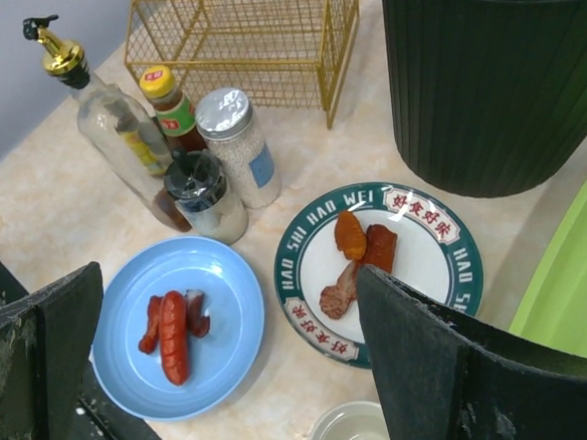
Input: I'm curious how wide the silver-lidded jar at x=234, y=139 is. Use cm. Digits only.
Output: 5.3
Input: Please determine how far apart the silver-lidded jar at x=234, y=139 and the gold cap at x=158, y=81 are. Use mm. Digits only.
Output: 90
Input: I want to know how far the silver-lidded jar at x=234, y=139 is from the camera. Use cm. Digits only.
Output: 42.4
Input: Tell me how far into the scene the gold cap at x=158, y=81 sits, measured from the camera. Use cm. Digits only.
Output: 40.8
